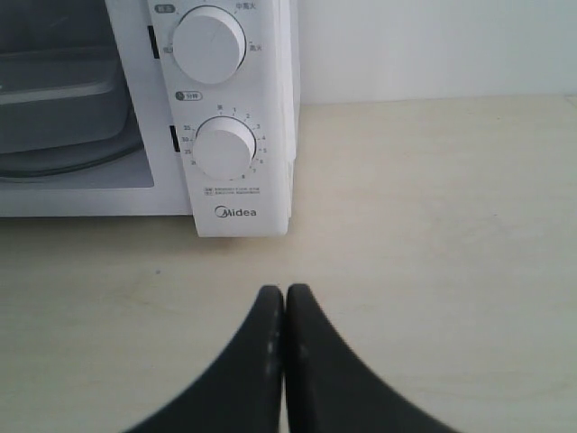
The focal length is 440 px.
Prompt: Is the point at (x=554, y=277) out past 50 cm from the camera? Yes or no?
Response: No

